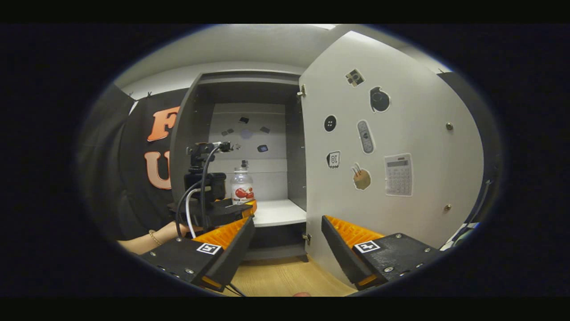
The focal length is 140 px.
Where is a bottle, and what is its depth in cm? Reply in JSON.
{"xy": [242, 182], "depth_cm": 39.0}
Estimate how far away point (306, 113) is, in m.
0.396
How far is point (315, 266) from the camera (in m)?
0.439
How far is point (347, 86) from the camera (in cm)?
20.7
